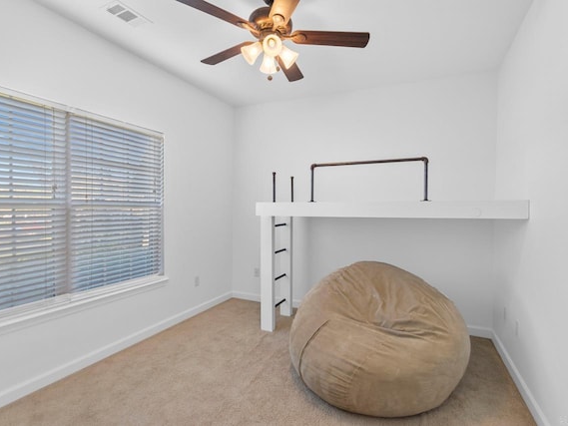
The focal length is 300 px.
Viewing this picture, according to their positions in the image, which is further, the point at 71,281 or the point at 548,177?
the point at 71,281

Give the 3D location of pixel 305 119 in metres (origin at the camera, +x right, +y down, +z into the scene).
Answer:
(0.27, -1.15, 3.61)

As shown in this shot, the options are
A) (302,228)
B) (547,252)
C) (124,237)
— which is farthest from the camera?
(302,228)

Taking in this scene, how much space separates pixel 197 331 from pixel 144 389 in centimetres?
94

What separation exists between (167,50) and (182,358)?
262 cm

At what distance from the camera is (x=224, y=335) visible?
288cm

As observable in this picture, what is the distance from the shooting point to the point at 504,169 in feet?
8.40

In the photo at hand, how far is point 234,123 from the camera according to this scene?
404cm

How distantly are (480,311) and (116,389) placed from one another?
323 cm

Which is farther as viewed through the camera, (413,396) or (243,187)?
(243,187)

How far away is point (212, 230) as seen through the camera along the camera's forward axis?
3.68 meters

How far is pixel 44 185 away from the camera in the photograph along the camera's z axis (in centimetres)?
209

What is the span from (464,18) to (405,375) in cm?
242

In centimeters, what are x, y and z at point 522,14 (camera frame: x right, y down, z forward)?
(165, -138, 202)

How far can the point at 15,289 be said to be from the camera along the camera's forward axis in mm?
1966

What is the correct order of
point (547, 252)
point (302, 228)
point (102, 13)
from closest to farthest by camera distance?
1. point (547, 252)
2. point (102, 13)
3. point (302, 228)

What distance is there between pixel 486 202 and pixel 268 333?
221 cm

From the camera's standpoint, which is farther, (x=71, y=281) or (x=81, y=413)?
(x=71, y=281)

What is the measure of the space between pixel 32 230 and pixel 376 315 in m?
2.47

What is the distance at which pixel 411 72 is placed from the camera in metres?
2.89

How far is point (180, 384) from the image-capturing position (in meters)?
2.10

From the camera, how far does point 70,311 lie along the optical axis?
2.23m

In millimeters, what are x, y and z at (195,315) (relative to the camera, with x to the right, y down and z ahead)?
(-1016, 1177, 3403)
